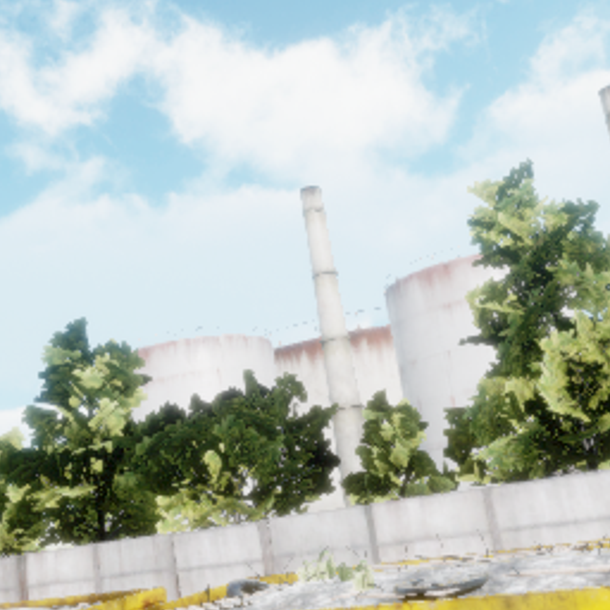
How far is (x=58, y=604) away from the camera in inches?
752

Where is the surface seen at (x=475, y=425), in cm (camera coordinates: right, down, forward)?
(440, 313, 1965)

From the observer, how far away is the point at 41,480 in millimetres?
25649

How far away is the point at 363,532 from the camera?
1810cm

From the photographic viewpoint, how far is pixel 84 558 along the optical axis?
22049 millimetres

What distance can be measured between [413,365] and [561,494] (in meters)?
34.7

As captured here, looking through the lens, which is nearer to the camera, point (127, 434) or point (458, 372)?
point (127, 434)

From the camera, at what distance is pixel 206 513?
22.3 meters

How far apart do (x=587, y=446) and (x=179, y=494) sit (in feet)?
38.2

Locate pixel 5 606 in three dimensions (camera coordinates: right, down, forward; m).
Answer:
(-7.81, 7.91, 19.96)

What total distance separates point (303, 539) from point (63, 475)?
984cm

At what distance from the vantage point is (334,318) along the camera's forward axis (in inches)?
2065

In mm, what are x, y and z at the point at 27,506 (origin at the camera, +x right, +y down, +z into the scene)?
(-8940, 6531, 24619)

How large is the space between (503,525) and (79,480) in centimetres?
1475

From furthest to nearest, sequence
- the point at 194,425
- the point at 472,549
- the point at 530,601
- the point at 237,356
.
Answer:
the point at 237,356
the point at 194,425
the point at 472,549
the point at 530,601

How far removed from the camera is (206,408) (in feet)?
87.8

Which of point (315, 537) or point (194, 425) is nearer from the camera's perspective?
point (315, 537)

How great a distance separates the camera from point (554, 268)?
20.1 m

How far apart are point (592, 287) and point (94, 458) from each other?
16863mm

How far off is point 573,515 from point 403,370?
36.3m

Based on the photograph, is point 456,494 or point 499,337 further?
point 499,337

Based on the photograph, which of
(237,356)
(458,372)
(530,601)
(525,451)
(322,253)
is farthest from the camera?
(237,356)

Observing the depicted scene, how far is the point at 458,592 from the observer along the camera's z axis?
10428 mm
